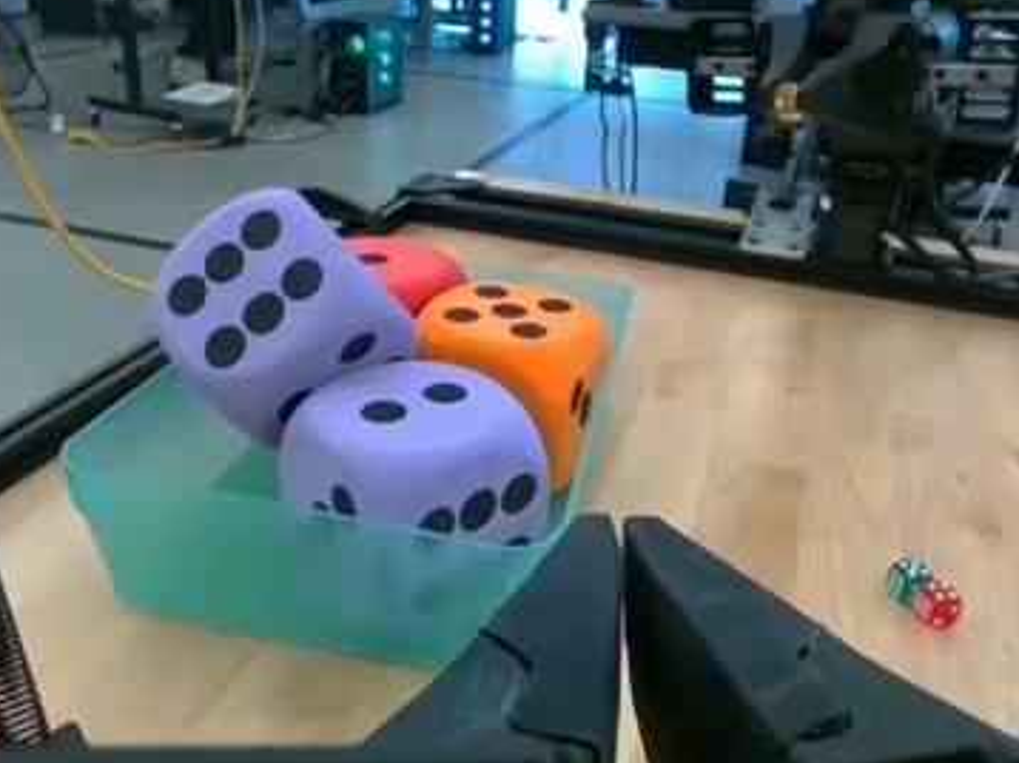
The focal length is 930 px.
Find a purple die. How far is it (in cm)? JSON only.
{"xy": [274, 308], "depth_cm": 34.6}
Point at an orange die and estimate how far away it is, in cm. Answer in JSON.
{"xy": [519, 331], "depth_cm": 41.4}
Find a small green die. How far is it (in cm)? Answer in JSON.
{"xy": [906, 576], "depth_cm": 40.0}
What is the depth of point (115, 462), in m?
0.36
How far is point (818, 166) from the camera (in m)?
0.71
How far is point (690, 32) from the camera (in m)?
1.11
